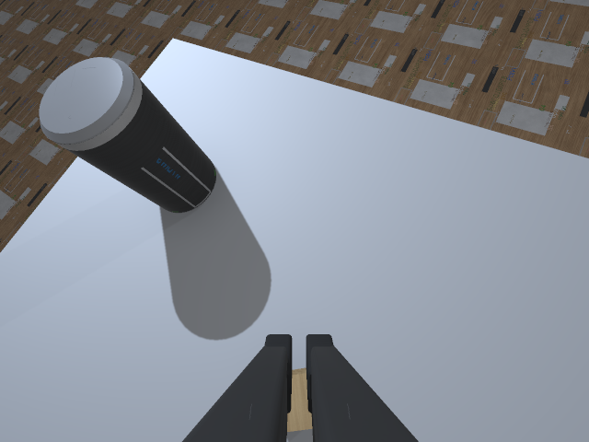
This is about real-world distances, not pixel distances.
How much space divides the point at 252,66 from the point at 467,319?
1.057 feet

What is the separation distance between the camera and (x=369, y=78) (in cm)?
126.0

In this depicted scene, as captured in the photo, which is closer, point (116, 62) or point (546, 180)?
point (116, 62)

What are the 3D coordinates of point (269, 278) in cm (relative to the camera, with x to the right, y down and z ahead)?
(-2.1, 4.8, 23.9)

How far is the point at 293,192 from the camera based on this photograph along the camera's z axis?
0.858 feet

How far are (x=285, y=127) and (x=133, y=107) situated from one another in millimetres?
146

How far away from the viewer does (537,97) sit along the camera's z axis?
1081 mm

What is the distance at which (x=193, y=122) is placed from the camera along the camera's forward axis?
1.031 feet

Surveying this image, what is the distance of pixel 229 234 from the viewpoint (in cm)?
26.0

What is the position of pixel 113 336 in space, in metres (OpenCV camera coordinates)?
(-0.157, 0.100, 0.248)

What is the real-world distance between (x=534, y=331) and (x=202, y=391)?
9.42 inches

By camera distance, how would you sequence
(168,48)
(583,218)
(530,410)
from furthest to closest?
(168,48)
(583,218)
(530,410)

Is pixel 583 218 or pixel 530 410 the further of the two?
pixel 583 218

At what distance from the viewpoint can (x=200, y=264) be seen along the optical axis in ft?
0.838

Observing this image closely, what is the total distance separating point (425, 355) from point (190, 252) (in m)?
0.207

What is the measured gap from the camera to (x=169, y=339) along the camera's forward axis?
0.781 ft

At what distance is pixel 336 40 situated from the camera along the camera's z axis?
4.509 feet
